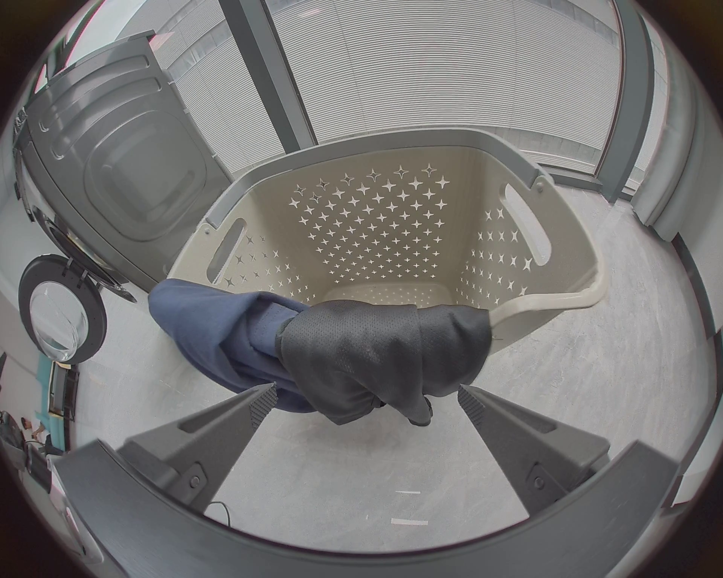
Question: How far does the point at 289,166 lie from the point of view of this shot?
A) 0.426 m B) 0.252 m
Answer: B

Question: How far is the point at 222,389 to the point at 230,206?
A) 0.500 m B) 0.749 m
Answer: A

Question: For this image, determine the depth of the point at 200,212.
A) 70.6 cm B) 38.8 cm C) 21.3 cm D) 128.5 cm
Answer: B

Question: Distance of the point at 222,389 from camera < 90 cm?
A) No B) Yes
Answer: B

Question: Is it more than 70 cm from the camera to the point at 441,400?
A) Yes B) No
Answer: B

